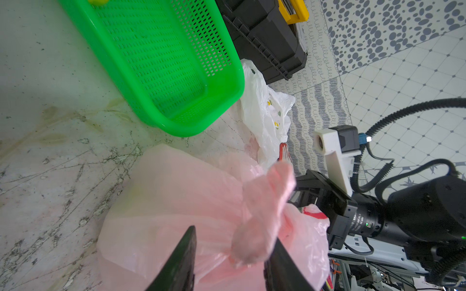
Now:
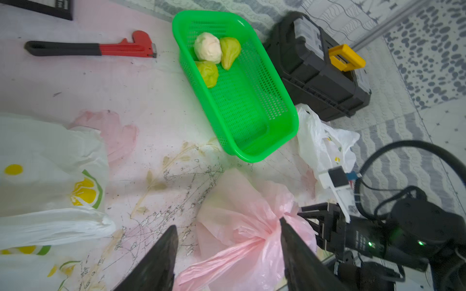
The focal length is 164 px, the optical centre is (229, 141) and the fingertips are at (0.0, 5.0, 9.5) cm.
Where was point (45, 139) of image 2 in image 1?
out of view
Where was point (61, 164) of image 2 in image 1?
out of view
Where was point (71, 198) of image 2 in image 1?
out of view
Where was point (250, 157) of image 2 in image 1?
[185, 128]
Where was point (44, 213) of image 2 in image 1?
out of view
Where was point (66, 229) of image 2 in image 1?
out of view
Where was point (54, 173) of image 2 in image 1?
out of view
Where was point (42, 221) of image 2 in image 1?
out of view
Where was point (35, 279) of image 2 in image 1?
out of view
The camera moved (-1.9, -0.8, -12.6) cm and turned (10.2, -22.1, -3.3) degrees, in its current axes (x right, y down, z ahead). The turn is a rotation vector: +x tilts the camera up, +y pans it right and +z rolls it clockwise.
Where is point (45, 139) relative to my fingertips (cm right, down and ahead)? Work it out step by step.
In image 1: out of view, so can't triangulate
Estimated depth ≈ 18.8 cm
Right of the camera = (x - centre x) * depth / focal length = (45 - 229) * 18.8 / 164 = -21.1 cm
Down from the camera = (y - centre y) * depth / focal length = (139 - 141) * 18.8 / 164 = -0.2 cm
Offset = (right, down, depth) - fingertips = (-21.1, -0.2, 18.8) - (0.0, 5.0, 9.5) = (-21.1, -5.2, 9.3) cm
Would closing now pinch that exact spot? no
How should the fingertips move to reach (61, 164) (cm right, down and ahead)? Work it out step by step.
In image 1: out of view, so can't triangulate
Estimated depth ≈ 20.6 cm
Right of the camera ≈ -21.2 cm
Down from the camera ≈ 2.7 cm
Offset = (right, down, depth) - fingertips = (-21.2, 2.7, 20.6) - (0.0, 5.0, 9.5) = (-21.2, -2.3, 11.1) cm
Would closing now pinch that exact spot? no
